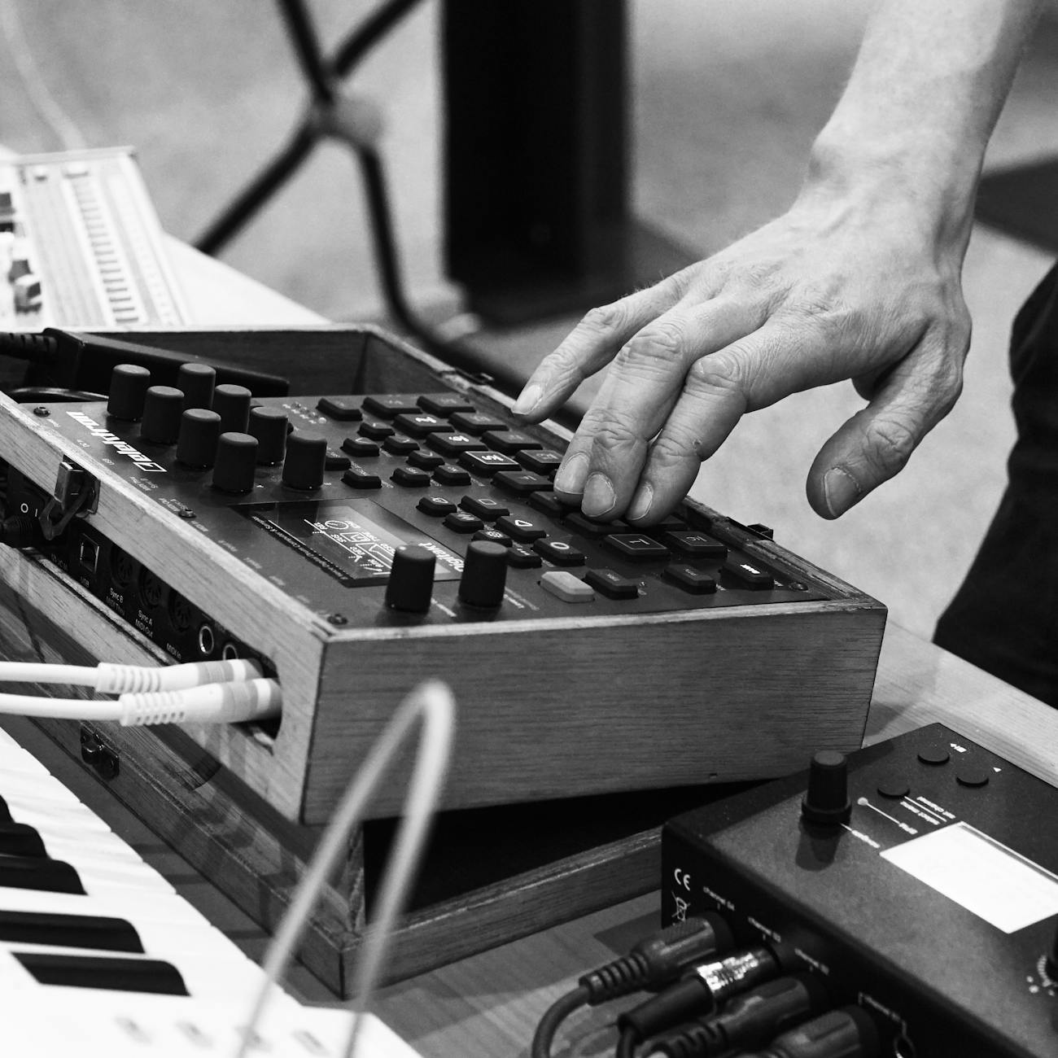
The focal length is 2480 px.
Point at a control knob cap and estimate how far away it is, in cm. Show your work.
Position in the image: (828, 789)
Edges: (824, 825), (831, 749)
Apparent size = √((831 - 824)² + (825 - 749)²) = 76 px
True size ≈ 2.1 cm
Depth = focal length × true size / apparent size = 2480 × 2.1 / 76 = 68.5 cm
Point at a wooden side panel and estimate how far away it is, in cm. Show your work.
Position in the image: (609, 701)
Edges: (316, 726), (871, 679)
Apparent size = √((871 - 316)² + (726 - 679)²) = 557 px
True size ≈ 15.2 cm
Depth = focal length × true size / apparent size = 2480 × 15.2 / 557 = 67.7 cm
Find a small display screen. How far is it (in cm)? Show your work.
Position in the image: (346, 538)
Edges: (232, 508), (462, 563)
Apparent size = √((462 - 232)² + (563 - 508)²) = 236 px
True size ≈ 6.7 cm
Depth = focal length × true size / apparent size = 2480 × 6.7 / 236 = 70.4 cm
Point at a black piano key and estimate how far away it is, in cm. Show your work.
Position in the image: (102, 972)
Edges: (11, 953), (183, 981)
Apparent size = √((183 - 11)² + (981 - 953)²) = 174 px
True size ≈ 4.4 cm
Depth = focal length × true size / apparent size = 2480 × 4.4 / 174 = 62.7 cm
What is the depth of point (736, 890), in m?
0.656
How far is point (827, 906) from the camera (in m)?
0.638
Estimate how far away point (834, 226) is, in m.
0.844
